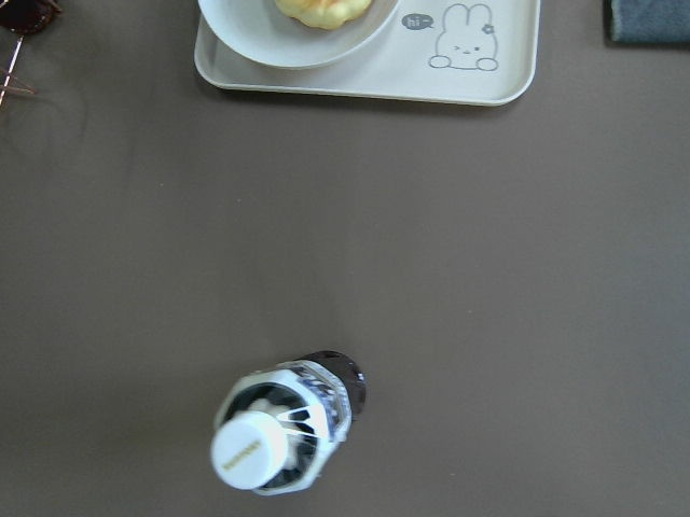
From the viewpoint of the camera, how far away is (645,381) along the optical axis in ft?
1.27

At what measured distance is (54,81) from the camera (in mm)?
500

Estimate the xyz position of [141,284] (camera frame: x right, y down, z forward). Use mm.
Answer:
(-187, 26, 457)

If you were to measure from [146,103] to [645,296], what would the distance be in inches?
18.70

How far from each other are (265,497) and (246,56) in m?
0.38

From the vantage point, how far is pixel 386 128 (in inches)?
17.50

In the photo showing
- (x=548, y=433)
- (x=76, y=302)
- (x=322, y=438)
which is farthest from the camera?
(x=76, y=302)

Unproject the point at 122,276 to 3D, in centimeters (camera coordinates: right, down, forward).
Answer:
(-20.7, 1.8, 46.0)

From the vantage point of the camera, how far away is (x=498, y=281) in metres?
0.41

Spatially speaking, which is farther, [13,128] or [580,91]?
[13,128]

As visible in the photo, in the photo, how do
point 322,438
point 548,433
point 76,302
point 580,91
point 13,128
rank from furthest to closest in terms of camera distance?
point 13,128 → point 76,302 → point 580,91 → point 548,433 → point 322,438

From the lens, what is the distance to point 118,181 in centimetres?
47.5

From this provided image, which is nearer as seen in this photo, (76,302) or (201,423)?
(201,423)

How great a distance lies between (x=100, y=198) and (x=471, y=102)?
0.35m

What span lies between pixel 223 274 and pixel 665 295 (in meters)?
0.37

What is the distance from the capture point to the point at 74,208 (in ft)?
1.57

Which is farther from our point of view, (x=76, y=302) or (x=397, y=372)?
(x=76, y=302)

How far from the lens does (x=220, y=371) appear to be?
435 millimetres

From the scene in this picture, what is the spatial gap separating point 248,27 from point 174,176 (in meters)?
0.16

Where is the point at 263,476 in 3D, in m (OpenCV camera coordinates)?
(-0.045, 0.118, 0.268)

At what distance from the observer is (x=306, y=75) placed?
1.507ft

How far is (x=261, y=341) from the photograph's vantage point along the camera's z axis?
1.422 ft

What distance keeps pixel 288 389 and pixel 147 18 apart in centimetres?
40.6
